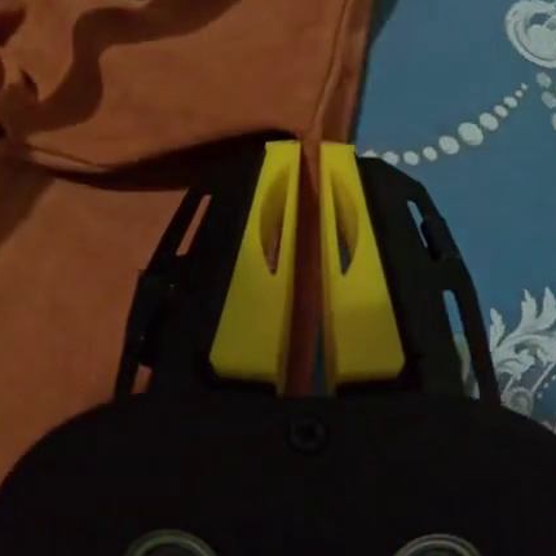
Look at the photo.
In three-dimensional space, how far apart are the point at (x=495, y=142) and the point at (x=495, y=305) in inches?
=> About 5.5 in
For this image, determine the depth of the point at (x=495, y=142). I need it in inches.
=> About 10.4 in
Estimate the camera's range to the point at (x=477, y=259). I need it in inches.
=> About 10.0 in
Report the depth value at the point at (x=495, y=305). I need it in inches.
=> About 9.8 in
Could you check if the point at (x=511, y=189) is closer to the camera than 19 in?
=> Yes
